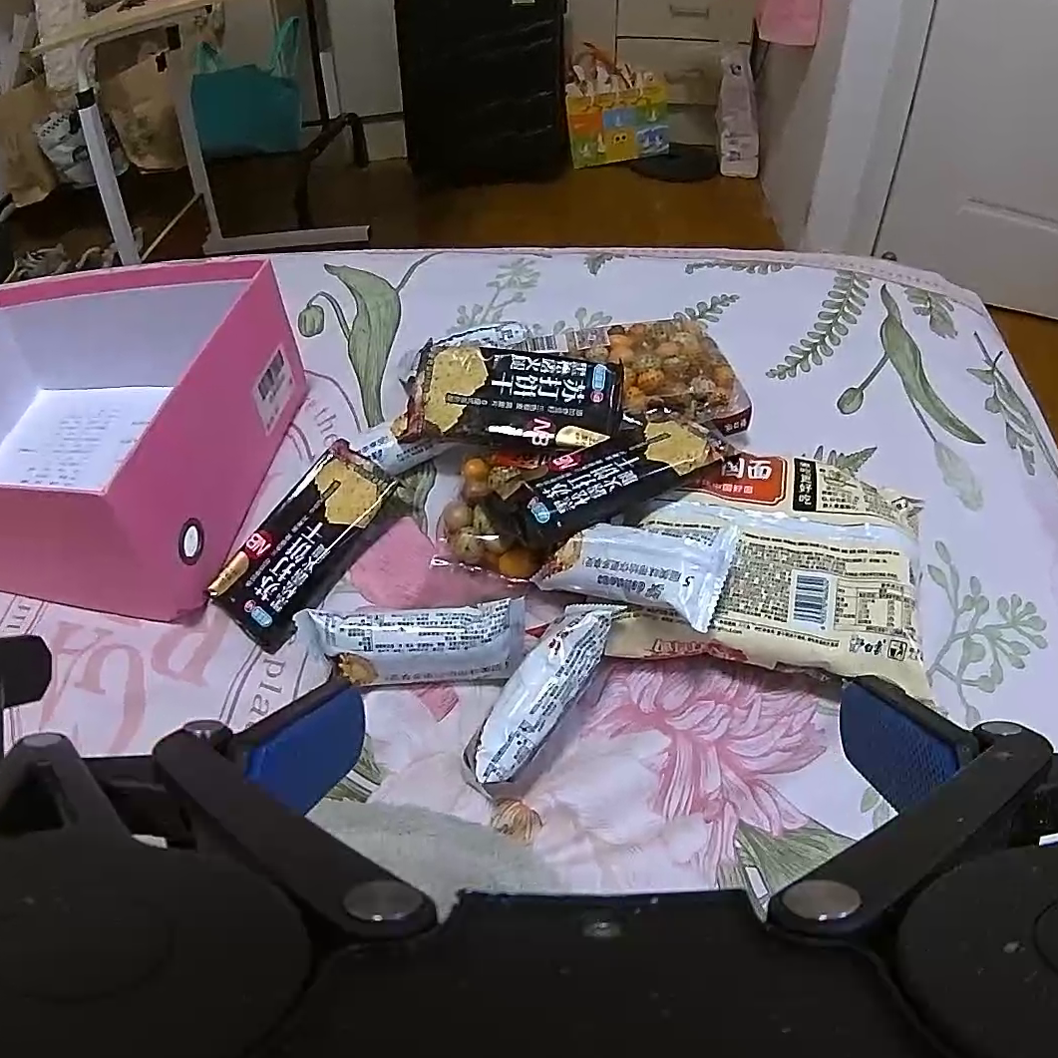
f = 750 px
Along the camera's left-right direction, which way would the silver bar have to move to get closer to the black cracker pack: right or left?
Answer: left
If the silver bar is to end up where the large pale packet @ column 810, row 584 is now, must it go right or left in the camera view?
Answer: right
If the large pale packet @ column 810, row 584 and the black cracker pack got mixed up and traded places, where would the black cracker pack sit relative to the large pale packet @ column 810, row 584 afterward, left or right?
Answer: right
